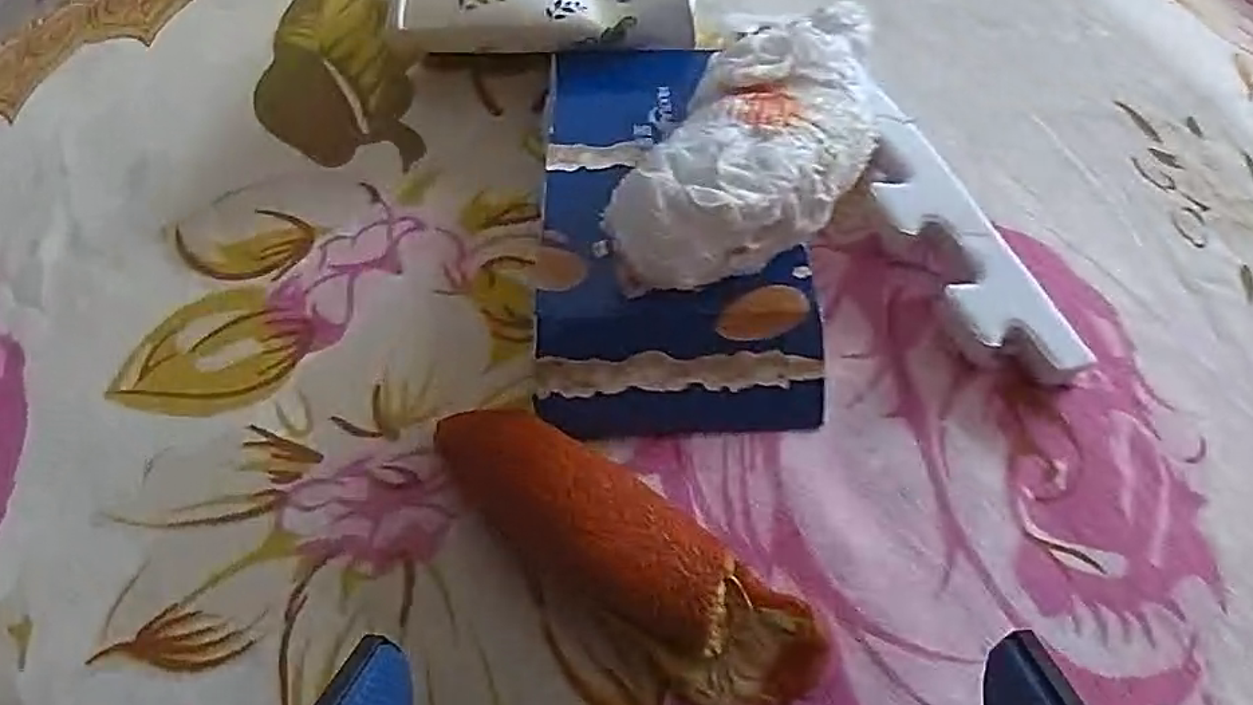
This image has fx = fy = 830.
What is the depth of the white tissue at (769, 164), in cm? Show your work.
Actual size ≈ 3.3 cm
Opposite edges: (691, 105), (831, 211)
Size in pixels = √((831 - 691)² + (211 - 105)²) = 176 px
Distance from the camera = focal length × actual size / size in pixels = 830 × 3.3 / 176 = 15.6 cm
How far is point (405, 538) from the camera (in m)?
0.147
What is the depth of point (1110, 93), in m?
0.229
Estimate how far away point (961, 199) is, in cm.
18.0
